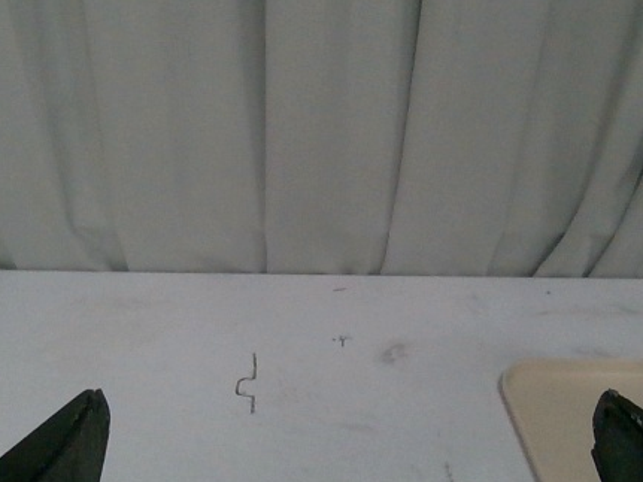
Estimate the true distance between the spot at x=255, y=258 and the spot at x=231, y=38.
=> Roughly 221 millimetres.
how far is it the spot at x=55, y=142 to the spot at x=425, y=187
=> Roughly 334 millimetres.
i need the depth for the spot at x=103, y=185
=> Roughly 547 millimetres.
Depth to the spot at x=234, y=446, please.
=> Roughly 415 millimetres.
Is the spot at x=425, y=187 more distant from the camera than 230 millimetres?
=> Yes.
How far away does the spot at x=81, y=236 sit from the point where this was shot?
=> Roughly 582 millimetres.
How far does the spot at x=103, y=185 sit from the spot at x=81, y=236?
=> Roughly 69 millimetres.
